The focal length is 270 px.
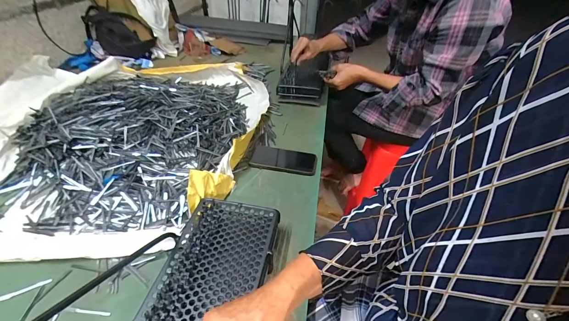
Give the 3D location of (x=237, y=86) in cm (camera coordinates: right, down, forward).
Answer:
(-17.7, -28.2, 101.0)

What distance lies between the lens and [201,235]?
0.432 m

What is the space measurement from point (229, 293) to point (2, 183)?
2.057 feet

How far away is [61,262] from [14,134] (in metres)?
0.458

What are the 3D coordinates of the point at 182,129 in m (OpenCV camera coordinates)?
(-0.271, -0.082, 0.705)

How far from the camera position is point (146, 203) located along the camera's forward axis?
1.756ft

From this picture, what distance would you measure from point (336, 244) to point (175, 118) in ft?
1.908

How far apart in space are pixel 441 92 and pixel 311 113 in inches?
14.81

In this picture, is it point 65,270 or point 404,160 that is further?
point 65,270

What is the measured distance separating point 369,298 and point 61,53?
4.660ft

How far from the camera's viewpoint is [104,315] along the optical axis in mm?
400

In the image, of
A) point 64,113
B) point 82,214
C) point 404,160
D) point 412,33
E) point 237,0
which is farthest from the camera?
point 237,0

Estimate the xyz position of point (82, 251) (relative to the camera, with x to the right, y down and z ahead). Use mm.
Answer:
(-355, 160, 468)

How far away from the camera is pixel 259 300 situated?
0.269 meters

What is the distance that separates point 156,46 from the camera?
1224 mm

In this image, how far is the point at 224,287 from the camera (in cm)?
36.8

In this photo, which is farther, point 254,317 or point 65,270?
point 65,270

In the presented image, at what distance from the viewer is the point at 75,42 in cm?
115.8

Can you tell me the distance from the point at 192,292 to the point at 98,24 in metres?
1.342

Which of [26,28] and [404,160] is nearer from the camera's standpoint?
[404,160]

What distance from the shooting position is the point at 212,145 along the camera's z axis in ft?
2.264

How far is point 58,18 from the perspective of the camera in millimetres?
1031

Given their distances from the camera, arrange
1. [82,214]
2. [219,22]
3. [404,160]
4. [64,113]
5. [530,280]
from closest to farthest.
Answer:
[530,280] → [404,160] → [82,214] → [64,113] → [219,22]
